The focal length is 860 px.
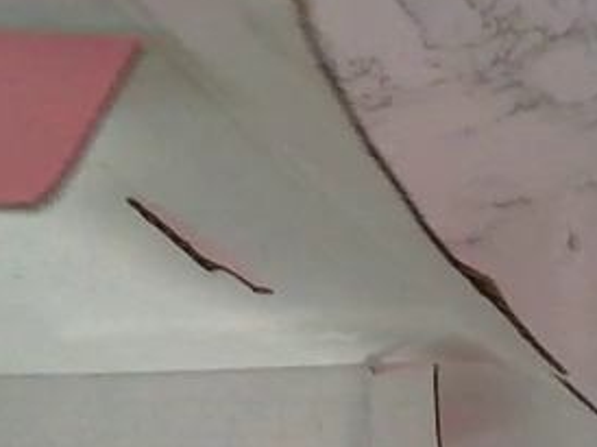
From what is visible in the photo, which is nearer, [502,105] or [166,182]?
[166,182]

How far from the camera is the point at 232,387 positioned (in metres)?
0.216

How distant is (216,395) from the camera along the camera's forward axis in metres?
0.218

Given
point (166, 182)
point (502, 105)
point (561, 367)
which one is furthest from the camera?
point (502, 105)

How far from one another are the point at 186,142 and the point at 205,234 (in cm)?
3.0

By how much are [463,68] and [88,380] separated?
0.132 metres

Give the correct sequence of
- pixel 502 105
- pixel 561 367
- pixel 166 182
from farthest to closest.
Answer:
1. pixel 502 105
2. pixel 561 367
3. pixel 166 182

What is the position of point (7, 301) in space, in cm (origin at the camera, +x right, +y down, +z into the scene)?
(-6.4, 1.7, 19.0)

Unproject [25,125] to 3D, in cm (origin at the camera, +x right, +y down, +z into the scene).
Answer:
(-2.6, -0.9, 8.3)

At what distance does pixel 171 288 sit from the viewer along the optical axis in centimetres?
16.8

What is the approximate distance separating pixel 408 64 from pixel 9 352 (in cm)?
12.9

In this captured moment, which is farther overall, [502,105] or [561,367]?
[502,105]

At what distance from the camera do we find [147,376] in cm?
23.1

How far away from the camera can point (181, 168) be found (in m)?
0.119

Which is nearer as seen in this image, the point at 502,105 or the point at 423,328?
the point at 423,328

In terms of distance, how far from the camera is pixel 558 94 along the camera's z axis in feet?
0.637

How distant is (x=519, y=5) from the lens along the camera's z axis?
206 mm

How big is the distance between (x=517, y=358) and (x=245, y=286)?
6.2 centimetres

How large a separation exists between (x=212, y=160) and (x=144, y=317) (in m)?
0.080

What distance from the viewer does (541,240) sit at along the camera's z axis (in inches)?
7.33

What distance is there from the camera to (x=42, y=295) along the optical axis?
18.2 centimetres

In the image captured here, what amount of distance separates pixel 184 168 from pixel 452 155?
99mm

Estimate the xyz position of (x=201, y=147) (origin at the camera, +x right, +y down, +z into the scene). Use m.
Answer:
(-0.012, -0.010, 0.112)
